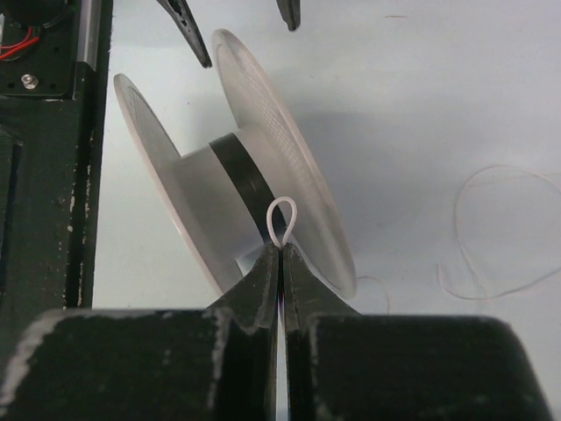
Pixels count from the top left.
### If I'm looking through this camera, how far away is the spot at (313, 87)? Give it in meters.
It's roughly 0.369 m from the lens.

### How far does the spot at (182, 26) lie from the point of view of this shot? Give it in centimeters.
About 15.3 cm from the camera.

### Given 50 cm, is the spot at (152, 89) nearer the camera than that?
yes

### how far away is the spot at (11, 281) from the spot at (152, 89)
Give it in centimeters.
Roughly 23.0 cm.

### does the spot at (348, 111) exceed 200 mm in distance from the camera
yes

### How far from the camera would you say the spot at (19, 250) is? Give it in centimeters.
Depth: 32.3 cm.

